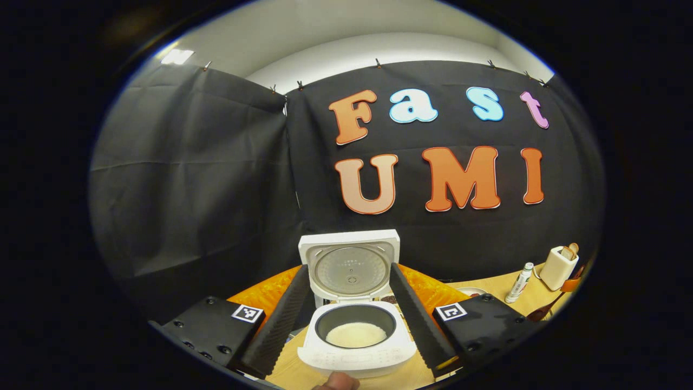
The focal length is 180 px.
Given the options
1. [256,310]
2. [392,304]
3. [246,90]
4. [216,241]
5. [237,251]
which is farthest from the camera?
[246,90]

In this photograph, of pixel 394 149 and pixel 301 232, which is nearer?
pixel 394 149

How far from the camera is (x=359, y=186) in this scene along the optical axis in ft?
2.81

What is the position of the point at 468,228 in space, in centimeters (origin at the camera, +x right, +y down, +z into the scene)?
(51.7, 15.1, 58.7)

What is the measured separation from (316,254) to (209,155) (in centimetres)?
62.0

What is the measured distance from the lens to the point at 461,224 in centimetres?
60.5

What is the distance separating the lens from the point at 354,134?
2.758ft

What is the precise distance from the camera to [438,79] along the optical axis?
57.8cm

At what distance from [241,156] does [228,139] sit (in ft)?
0.40

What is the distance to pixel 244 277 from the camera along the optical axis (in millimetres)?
603

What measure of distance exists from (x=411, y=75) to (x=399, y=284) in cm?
101.0

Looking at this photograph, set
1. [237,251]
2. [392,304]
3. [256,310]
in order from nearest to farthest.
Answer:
[256,310]
[392,304]
[237,251]

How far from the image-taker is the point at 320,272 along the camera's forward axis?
0.41 meters

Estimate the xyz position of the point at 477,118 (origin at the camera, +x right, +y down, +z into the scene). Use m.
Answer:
(0.577, -0.392, 0.515)

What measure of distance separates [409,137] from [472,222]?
50.1 cm

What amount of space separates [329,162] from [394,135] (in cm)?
39.6

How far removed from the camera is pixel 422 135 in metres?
0.65

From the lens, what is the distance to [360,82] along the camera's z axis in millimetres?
791

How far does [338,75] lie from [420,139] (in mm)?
751

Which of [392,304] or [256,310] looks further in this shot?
[392,304]

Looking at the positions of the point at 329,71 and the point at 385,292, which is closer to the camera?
the point at 385,292

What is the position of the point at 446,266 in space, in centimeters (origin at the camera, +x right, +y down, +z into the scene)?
(46.3, 36.3, 64.2)

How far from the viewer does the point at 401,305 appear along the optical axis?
3.92 inches
